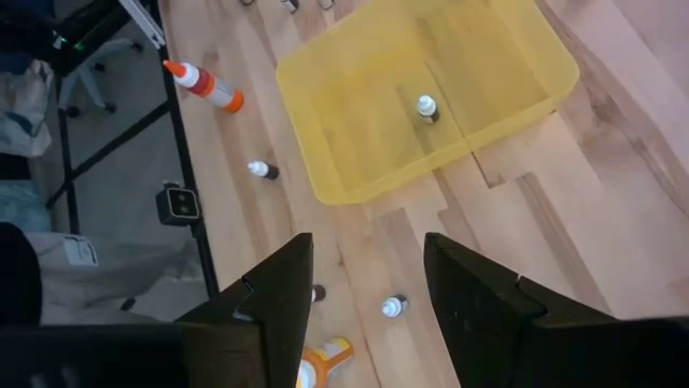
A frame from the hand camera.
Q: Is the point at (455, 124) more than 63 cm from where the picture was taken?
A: no
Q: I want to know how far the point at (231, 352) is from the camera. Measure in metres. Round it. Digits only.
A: 0.05
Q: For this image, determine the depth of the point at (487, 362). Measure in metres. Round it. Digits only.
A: 0.07
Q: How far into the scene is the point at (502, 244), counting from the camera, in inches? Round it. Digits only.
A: 13
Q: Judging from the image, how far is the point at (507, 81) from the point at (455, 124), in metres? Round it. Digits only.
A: 0.07
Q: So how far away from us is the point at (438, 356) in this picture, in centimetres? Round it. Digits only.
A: 35
